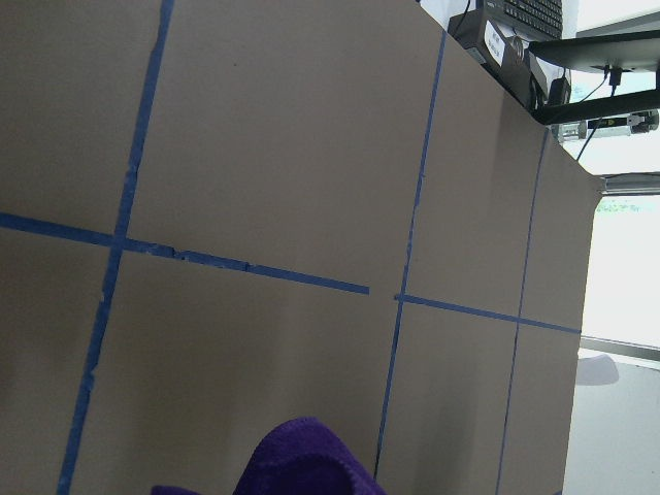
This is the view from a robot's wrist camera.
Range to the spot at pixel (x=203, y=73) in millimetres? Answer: 431
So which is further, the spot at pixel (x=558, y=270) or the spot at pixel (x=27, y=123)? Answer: spot at pixel (x=558, y=270)
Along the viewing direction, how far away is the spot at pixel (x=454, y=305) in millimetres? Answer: 771
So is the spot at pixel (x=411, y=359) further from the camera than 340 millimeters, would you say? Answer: yep
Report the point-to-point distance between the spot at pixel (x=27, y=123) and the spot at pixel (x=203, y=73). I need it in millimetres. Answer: 154
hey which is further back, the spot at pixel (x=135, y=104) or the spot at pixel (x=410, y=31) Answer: spot at pixel (x=410, y=31)
